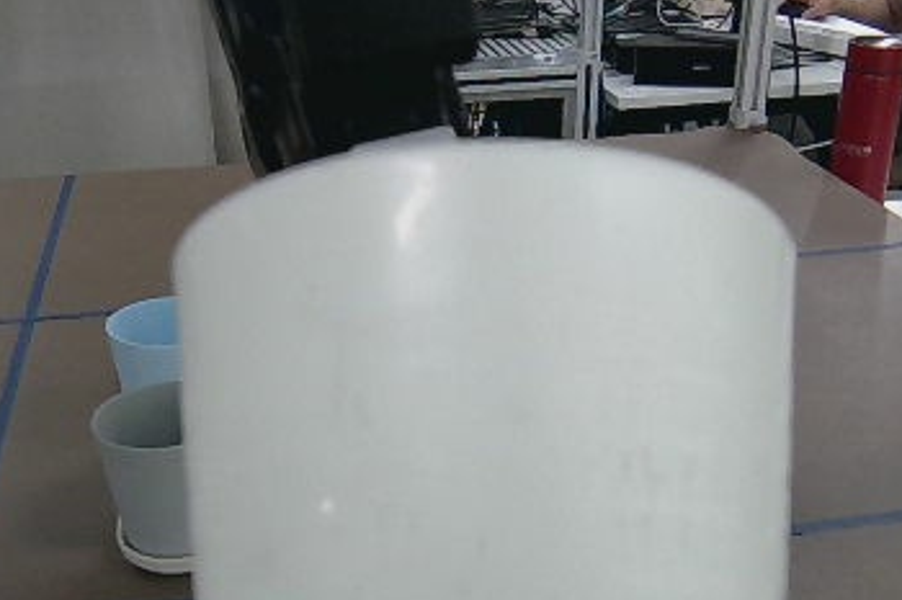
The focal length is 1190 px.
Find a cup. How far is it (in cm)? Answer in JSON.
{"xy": [490, 366], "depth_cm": 12.8}
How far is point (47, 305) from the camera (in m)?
0.999
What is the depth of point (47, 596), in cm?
64.2
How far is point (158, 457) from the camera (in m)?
0.615
